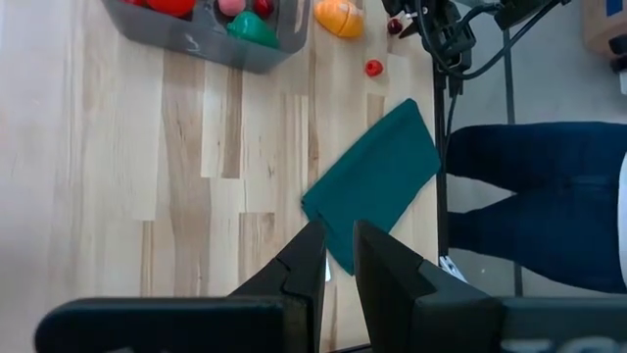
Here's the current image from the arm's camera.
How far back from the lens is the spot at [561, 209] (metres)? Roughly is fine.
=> Roughly 0.62 metres.
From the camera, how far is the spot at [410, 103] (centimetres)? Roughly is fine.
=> The camera is 47 centimetres from the spot at [410, 103].
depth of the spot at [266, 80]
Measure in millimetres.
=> Close to 399 millimetres.
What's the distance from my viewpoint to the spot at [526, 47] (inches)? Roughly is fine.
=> 86 inches or so.
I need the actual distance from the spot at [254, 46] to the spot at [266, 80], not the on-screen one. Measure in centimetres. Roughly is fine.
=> About 8 centimetres.
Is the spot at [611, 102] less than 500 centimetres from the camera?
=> Yes.
